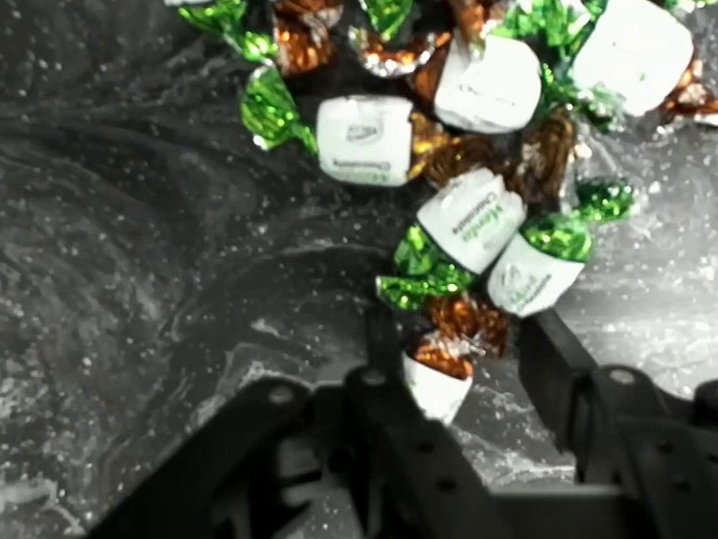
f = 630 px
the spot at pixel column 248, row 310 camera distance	17.2 cm
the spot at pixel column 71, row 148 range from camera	15.5 cm
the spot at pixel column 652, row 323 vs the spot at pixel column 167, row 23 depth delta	2.9 cm
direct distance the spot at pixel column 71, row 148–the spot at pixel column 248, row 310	6.1 cm
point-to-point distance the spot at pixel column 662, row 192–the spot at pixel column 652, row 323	3.7 cm
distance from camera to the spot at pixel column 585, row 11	13.2 cm
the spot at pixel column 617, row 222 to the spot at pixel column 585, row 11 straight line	5.5 cm
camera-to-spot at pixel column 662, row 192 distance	15.9 cm
